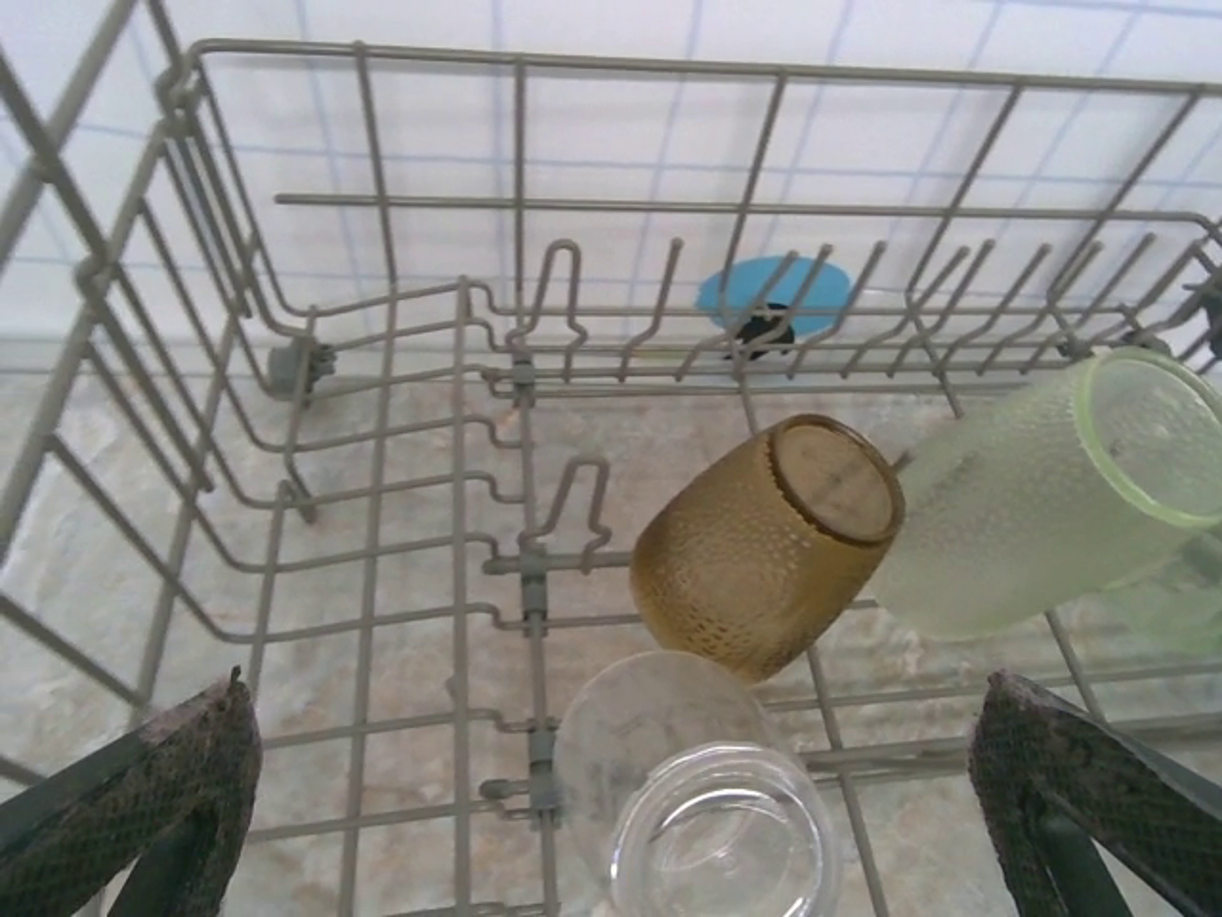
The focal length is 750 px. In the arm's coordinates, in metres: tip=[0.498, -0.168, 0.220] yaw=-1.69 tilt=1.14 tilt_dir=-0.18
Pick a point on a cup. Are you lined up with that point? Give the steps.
Cup: pixel (694, 816)
Where the gripper would land if it went straight down: below the image
Offset right in the image ≈ 0.029 m
Offset up in the image ≈ 0.010 m
Image right, in the arm's axes = (cos(yaw), sin(yaw)) = (cos(-1.69), sin(-1.69)) = (-0.119, -0.993)
Image up, in the arm's axes = (-sin(yaw), cos(yaw)) = (0.993, -0.119)
Move = offset right * image right + offset up * image up = 0.029 * (-0.119, -0.993) + 0.010 * (0.993, -0.119) = (0.006, -0.030) m
Target = tip + move = (0.498, -0.168) + (0.006, -0.030) = (0.504, -0.198) m
Distance to move = sqrt(0.006^2 + (-0.030)^2) = 0.031 m
Lined up (within 0.02 m)? 0.031 >= 0.02, so no
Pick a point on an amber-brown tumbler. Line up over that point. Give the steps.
Amber-brown tumbler: pixel (749, 564)
Where the gripper would land if it went straight down: below the image
Offset right in the image ≈ 0.053 m
Offset up in the image ≈ 0.082 m
Image right, in the arm's axes = (cos(yaw), sin(yaw)) = (cos(-1.69), sin(-1.69)) = (-0.119, -0.993)
Image up, in the arm's axes = (-sin(yaw), cos(yaw)) = (0.993, -0.119)
Move = offset right * image right + offset up * image up = 0.053 * (-0.119, -0.993) + 0.082 * (0.993, -0.119) = (0.075, -0.062) m
Target = tip + move = (0.498, -0.168) + (0.075, -0.062) = (0.573, -0.230) m
Distance to move = sqrt(0.075^2 + (-0.062)^2) = 0.097 m
Lined up before the move (within 0.02 m)? 0.097 >= 0.02, so no
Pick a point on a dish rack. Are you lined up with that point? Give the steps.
Dish rack: pixel (923, 325)
Where the gripper would land if it went straight down: below the image
Offset right in the image ≈ 0.197 m
Offset up in the image ≈ 0.286 m
Image right, in the arm's axes = (cos(yaw), sin(yaw)) = (cos(-1.69), sin(-1.69)) = (-0.119, -0.993)
Image up, in the arm's axes = (-sin(yaw), cos(yaw)) = (0.993, -0.119)
Move = offset right * image right + offset up * image up = 0.197 * (-0.119, -0.993) + 0.286 * (0.993, -0.119) = (0.261, -0.230) m
Target = tip + move = (0.498, -0.168) + (0.261, -0.230) = (0.759, -0.398) m
Distance to move = sqrt(0.261^2 + (-0.230)^2) = 0.348 m
Lined up (within 0.02 m)? 0.348 >= 0.02, so no
